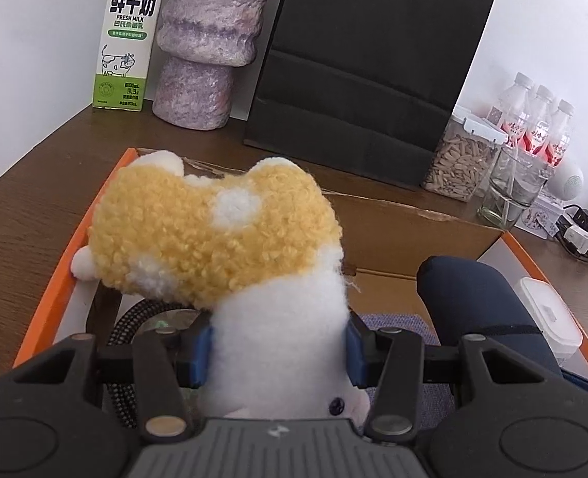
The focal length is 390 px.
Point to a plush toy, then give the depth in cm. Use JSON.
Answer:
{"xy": [216, 235], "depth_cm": 12.6}

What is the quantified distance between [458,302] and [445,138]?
1.221 feet

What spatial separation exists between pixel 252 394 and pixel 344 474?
0.06 metres

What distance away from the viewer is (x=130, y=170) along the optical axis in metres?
0.14

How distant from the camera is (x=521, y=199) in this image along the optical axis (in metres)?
0.51

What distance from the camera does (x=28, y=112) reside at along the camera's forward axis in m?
0.54

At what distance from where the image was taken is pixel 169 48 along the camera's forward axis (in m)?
0.40

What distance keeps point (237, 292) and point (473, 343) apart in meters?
0.07

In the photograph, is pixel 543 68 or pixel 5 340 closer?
pixel 5 340

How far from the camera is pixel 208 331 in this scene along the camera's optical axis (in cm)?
11.8

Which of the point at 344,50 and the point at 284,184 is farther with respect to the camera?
the point at 344,50

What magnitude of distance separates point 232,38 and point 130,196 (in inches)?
14.07

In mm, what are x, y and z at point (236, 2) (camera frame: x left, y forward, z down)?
(64, 379, -270)

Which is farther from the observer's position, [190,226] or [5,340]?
[5,340]

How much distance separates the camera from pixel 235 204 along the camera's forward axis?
13.2 cm

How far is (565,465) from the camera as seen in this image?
0.04 metres

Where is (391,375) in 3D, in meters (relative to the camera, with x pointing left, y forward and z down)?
(-0.022, 0.081, 0.030)

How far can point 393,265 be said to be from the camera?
0.33 metres
